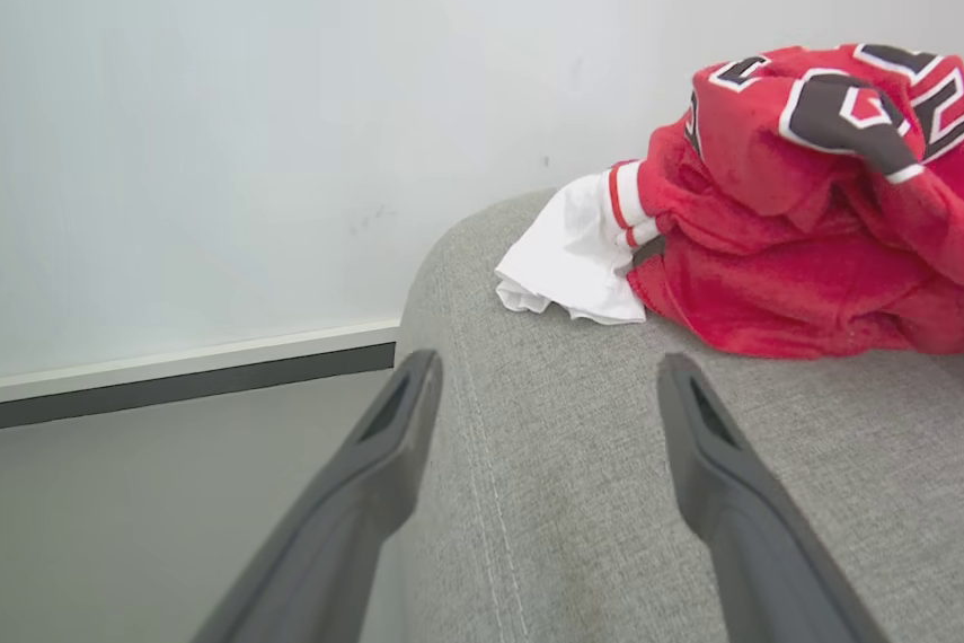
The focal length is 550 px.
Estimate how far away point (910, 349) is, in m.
0.191
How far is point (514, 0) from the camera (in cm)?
47.5
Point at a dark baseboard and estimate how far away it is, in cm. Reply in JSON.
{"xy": [107, 396], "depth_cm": 60.9}
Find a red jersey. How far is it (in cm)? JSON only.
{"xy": [850, 223], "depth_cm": 17.5}
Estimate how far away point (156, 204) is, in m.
0.504
